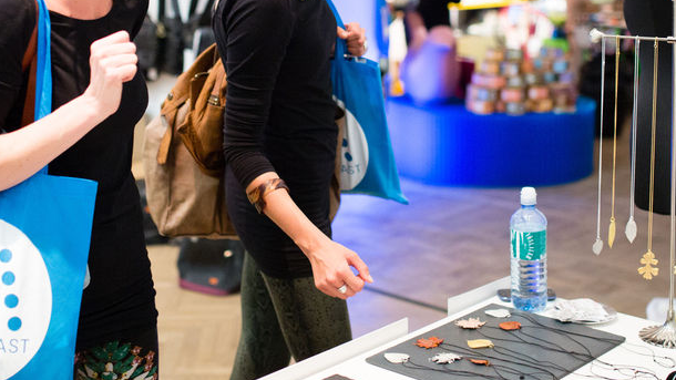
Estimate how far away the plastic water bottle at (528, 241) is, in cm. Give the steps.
Endpoints: (528, 187), (529, 311)
Physical size ~ 25.6 cm
Apparent size = sqrt((529 - 528)**2 + (311 - 187)**2) = 124 px
Focal length ~ 990 px
Depth = focal length * physical size / apparent size = 990 * 25.6 / 124 = 204.4 cm
